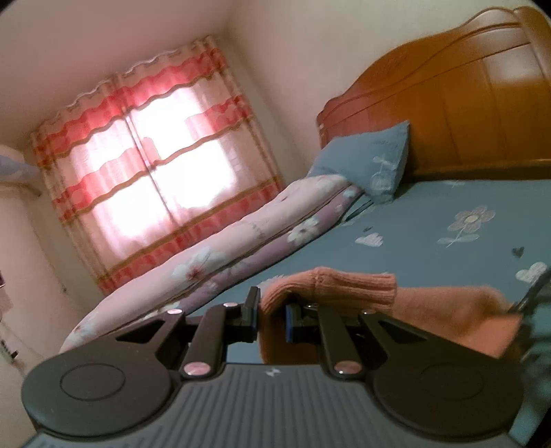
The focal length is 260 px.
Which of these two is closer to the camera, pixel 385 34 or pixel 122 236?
pixel 385 34

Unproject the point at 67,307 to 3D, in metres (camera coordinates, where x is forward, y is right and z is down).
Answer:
(1.717, -1.878, 0.689)

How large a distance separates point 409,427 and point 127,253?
8.604ft

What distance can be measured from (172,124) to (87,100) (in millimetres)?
1046

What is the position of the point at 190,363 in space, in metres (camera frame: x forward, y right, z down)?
(0.061, -0.022, 0.036)

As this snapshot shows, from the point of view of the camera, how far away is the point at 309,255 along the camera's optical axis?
100.5cm

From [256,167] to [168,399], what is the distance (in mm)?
2572

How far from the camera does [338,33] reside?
1160mm

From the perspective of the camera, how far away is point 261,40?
73.28 inches

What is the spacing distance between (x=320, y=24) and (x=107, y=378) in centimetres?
183.5

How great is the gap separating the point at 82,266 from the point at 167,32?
2486 mm

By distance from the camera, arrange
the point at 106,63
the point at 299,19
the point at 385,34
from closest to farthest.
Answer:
the point at 385,34, the point at 299,19, the point at 106,63

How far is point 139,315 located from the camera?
3.180ft

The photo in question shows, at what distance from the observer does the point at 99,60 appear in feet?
5.13

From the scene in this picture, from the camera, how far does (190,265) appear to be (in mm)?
1030

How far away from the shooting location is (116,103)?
78.27 inches

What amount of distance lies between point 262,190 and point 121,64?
81.06 inches

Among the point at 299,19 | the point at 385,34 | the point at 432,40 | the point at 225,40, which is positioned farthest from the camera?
the point at 225,40

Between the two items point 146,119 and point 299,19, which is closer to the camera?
point 299,19

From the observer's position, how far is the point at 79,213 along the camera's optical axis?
200.8cm

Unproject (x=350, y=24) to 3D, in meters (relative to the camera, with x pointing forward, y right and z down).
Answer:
(1.044, 0.439, -1.174)

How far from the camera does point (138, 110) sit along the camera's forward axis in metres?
2.08

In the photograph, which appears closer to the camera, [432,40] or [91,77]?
[432,40]
